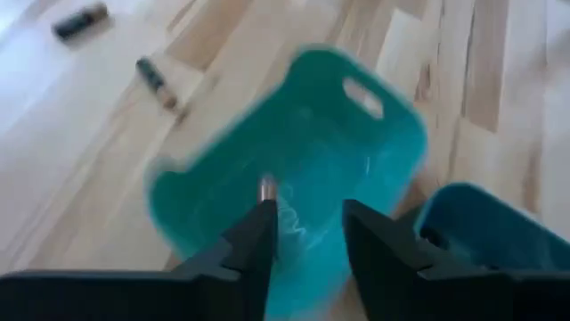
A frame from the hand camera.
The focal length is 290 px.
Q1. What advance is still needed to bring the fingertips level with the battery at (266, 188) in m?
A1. 0.094 m

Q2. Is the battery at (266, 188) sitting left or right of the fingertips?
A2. left

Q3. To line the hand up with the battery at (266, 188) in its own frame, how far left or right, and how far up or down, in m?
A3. 0.025 m left and 0.033 m down

